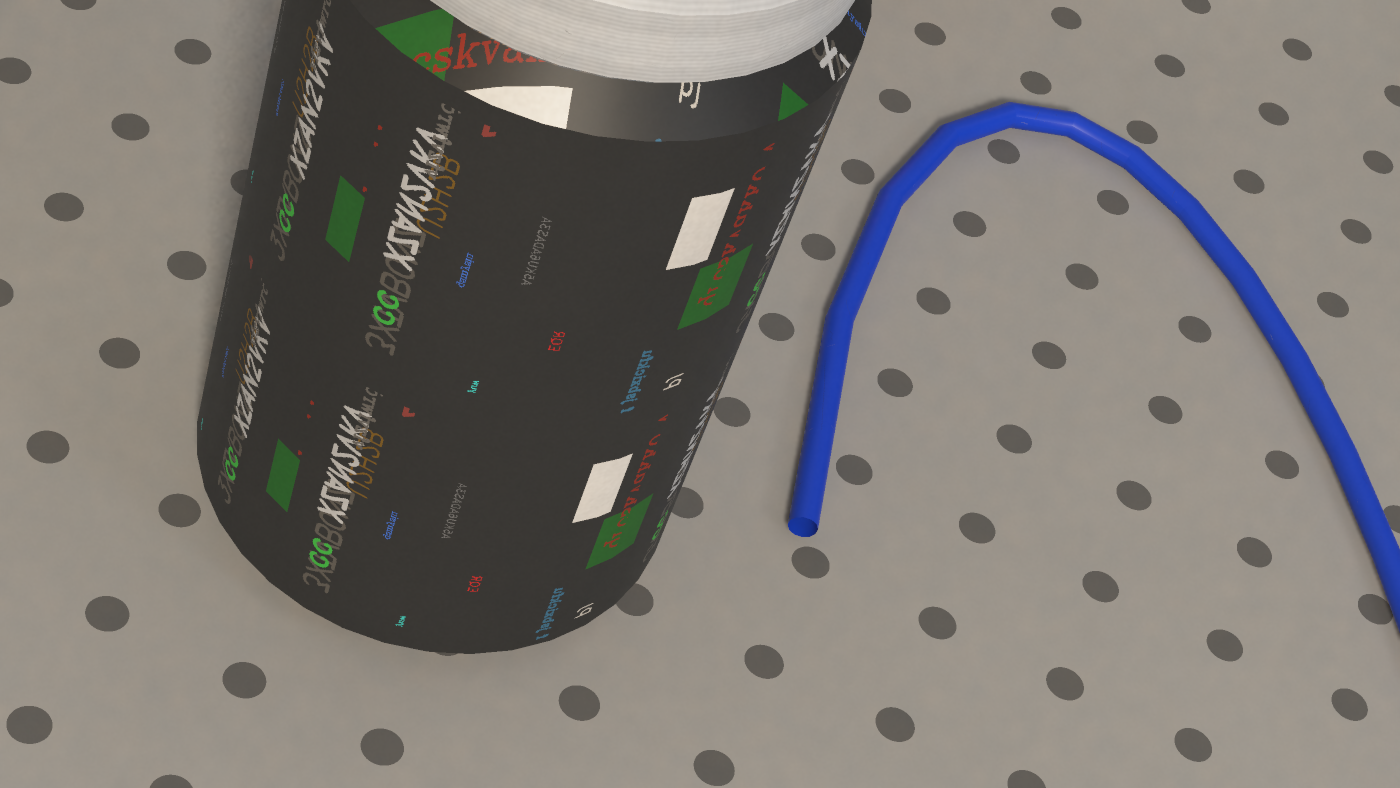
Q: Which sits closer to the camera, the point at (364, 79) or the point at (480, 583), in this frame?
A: point at (364, 79)
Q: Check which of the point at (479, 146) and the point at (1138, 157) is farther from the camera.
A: point at (1138, 157)
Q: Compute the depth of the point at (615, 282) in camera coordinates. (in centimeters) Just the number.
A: 36.4
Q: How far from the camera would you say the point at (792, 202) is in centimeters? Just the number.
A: 38.0
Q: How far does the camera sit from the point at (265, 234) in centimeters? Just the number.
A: 38.7
